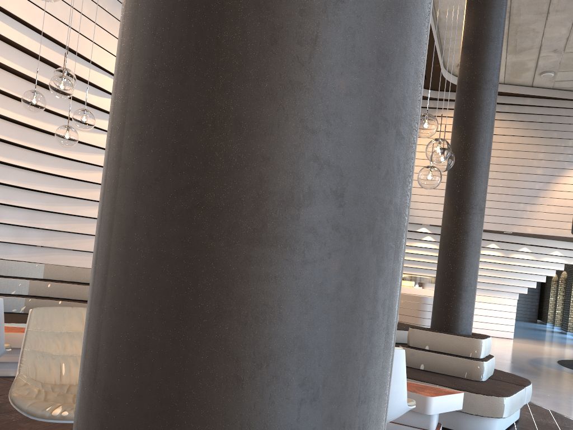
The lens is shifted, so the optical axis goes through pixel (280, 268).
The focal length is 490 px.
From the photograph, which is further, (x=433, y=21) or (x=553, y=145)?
(x=553, y=145)

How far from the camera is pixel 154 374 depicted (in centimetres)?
45

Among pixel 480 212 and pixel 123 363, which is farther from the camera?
pixel 480 212

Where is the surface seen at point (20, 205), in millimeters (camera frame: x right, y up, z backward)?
(-2538, 616, -4810)

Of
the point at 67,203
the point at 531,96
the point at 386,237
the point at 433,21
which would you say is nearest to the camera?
the point at 386,237

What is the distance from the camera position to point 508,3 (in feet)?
27.9

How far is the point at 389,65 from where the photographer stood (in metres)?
0.49

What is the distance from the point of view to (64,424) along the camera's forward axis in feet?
10.1

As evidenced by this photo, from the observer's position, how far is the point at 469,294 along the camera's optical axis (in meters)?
4.52

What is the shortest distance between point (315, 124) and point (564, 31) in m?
11.0

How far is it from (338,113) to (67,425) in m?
3.15

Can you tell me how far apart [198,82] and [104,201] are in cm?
17

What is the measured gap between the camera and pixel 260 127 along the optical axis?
0.44 m

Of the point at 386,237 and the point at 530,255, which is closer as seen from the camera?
the point at 386,237

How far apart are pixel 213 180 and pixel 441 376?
4.18 m

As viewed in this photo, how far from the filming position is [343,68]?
1.51 feet

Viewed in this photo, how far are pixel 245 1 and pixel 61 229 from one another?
519cm

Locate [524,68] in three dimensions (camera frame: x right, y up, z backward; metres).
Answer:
(5.34, 4.39, -10.83)

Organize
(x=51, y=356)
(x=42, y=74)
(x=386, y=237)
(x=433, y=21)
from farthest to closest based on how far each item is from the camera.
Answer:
(x=433, y=21)
(x=42, y=74)
(x=51, y=356)
(x=386, y=237)

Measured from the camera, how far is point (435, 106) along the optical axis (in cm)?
1220

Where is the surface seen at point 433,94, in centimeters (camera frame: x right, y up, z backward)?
(373, 425, -1206)

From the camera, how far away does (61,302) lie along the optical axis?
5.09m

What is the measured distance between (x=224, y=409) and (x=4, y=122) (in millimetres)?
4805
